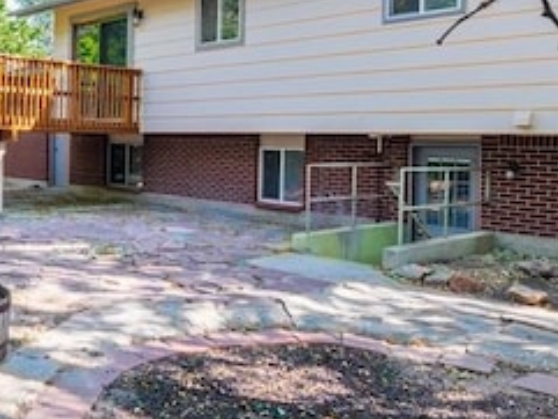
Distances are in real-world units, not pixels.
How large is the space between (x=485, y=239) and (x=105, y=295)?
15.8ft

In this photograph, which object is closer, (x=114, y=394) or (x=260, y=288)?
(x=114, y=394)

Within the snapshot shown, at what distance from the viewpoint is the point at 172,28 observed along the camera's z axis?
12105 mm

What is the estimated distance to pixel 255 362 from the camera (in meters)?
4.59

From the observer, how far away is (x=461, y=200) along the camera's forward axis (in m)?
9.58

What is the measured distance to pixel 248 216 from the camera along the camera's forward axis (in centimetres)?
1152

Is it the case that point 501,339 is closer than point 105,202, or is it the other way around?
point 501,339

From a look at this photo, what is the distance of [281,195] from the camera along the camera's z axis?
1143 cm

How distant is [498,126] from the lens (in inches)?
334

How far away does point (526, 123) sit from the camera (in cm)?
823

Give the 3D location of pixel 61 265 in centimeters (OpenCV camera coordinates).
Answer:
(-218, 57, 687)

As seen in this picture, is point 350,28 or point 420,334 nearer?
point 420,334

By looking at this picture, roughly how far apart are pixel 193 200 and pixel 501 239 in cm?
528

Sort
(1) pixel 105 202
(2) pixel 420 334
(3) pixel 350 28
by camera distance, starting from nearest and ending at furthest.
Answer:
(2) pixel 420 334 < (3) pixel 350 28 < (1) pixel 105 202

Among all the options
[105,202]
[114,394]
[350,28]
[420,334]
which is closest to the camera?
[114,394]

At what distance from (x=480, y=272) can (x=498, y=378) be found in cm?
320

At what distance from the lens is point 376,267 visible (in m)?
8.11

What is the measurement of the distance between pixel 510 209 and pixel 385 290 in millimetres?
2883

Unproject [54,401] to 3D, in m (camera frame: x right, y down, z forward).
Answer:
(-1.17, 0.99, 3.62)

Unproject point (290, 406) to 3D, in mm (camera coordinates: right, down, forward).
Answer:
(17, 998, 3932)

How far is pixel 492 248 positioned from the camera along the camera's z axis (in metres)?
8.97

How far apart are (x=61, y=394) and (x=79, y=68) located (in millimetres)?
8742

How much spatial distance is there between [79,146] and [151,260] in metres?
8.09
